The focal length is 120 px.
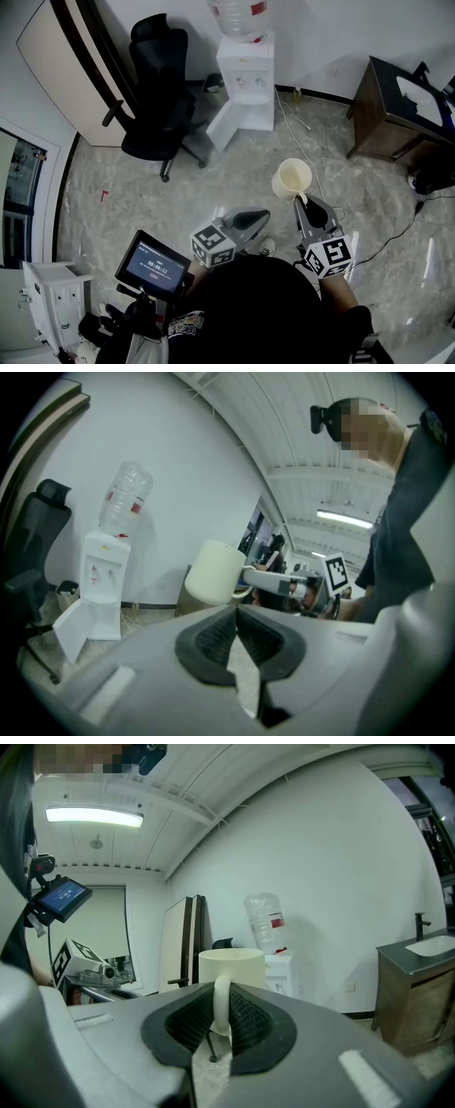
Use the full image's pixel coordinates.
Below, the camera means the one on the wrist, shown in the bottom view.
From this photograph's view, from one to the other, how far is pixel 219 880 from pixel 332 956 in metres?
1.544

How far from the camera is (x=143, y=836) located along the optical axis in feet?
4.444

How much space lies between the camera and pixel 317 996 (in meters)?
0.851

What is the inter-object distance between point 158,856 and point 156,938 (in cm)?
161.7

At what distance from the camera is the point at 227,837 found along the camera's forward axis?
57.95 inches

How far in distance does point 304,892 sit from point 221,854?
4.015 feet

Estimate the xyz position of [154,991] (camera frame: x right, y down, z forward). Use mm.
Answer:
(-1448, 1286, 1958)

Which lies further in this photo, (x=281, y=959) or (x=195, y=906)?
(x=195, y=906)

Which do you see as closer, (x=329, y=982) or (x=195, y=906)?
(x=329, y=982)

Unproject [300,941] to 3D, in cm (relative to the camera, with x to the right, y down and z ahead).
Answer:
(65.3, 14.3, 96.0)

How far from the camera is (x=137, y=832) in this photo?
1.244m

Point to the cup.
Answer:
(231, 963)

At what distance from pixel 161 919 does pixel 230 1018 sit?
265.8 cm

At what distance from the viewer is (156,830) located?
1.356 m

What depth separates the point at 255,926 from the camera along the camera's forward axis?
0.859 m

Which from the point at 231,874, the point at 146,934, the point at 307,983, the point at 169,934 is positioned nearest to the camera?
the point at 307,983

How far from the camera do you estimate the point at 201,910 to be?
169.7 cm

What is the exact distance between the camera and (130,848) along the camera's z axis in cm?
146.8
